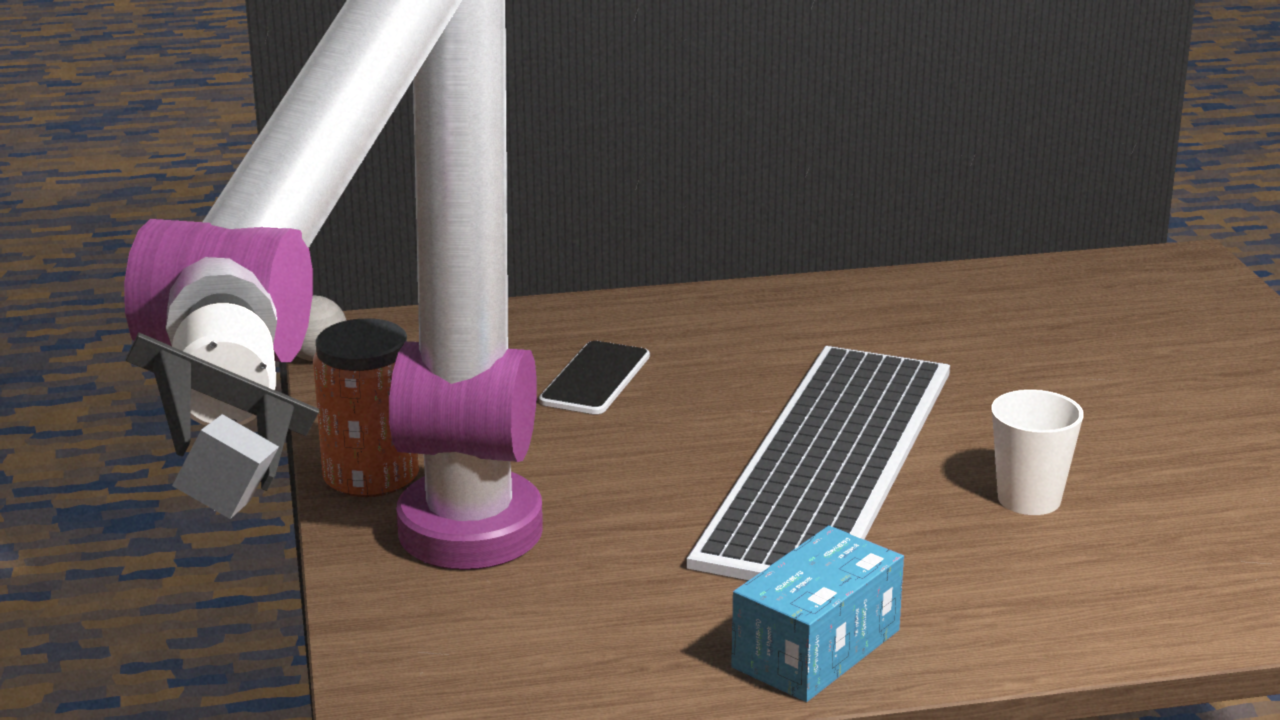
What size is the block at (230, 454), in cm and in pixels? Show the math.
Real size ≈ 5.1 cm
Edges: (203, 503), (246, 428)
Apparent size = sqrt((246 - 203)^2 + (503 - 428)^2) = 86 px
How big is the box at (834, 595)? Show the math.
Real size ≈ 15.5 cm
Edges: (739, 670), (892, 551)
Apparent size = sqrt((892 - 739)^2 + (670 - 551)^2) = 194 px
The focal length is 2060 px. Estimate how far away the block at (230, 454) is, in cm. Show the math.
Distance from the camera = focal length * real size / apparent size = 2060 * 5.1 / 86 = 122.2 cm
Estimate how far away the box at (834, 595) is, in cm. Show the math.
Distance from the camera = focal length * real size / apparent size = 2060 * 15.5 / 194 = 164.6 cm
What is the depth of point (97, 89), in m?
5.162
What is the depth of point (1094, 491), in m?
1.867
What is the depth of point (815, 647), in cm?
156.6
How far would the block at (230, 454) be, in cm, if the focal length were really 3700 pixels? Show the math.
Distance from the camera = focal length * real size / apparent size = 3700 * 5.1 / 86 = 219.4 cm
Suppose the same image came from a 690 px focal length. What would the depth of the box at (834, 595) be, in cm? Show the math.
Distance from the camera = focal length * real size / apparent size = 690 * 15.5 / 194 = 55.1 cm
